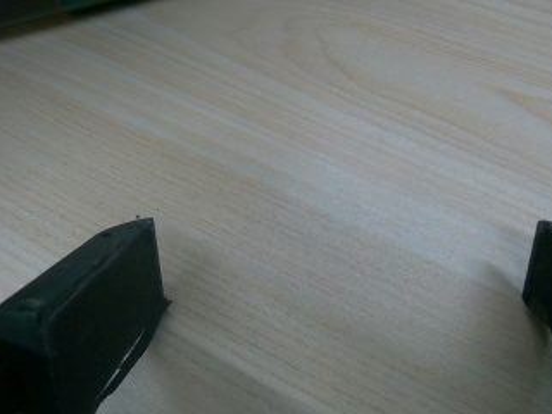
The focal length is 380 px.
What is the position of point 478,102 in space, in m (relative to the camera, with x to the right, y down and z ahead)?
(0.069, -0.035, 0.121)

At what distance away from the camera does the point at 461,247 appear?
0.324 feet

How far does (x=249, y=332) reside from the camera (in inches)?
3.71

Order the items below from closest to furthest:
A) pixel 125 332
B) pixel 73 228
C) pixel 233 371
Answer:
pixel 125 332 < pixel 233 371 < pixel 73 228

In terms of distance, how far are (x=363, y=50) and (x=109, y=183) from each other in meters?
0.099

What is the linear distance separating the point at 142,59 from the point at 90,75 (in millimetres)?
19

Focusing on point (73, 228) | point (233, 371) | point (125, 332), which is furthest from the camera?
point (73, 228)

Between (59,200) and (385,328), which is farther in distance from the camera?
(59,200)

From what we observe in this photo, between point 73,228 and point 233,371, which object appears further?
point 73,228

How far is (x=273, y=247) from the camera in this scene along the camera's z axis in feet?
0.341

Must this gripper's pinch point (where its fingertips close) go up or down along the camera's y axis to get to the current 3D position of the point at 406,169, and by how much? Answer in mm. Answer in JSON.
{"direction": "up", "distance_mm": 18}

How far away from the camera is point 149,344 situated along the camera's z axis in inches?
3.75

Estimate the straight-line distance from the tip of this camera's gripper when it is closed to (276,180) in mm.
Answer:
23

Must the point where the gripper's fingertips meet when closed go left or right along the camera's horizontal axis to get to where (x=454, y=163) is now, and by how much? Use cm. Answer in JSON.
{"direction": "right", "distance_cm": 3.7}

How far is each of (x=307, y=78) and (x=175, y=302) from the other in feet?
0.281

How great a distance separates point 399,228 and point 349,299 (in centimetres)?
2.5

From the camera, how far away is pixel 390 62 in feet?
0.434

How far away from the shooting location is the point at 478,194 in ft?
0.347

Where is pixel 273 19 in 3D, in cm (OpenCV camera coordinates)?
(-0.1, -7.4, 14.8)

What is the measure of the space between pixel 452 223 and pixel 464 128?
35mm

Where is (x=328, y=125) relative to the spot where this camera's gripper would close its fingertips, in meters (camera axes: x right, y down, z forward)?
(-0.001, -0.033, 0.011)

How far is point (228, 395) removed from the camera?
8.8 centimetres

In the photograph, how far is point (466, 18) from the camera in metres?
0.141

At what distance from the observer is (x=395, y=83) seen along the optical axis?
12.8 centimetres

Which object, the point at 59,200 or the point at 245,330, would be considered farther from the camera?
the point at 59,200

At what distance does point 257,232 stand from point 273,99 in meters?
0.049

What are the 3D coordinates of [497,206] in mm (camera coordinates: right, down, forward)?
(64, 0, 103)
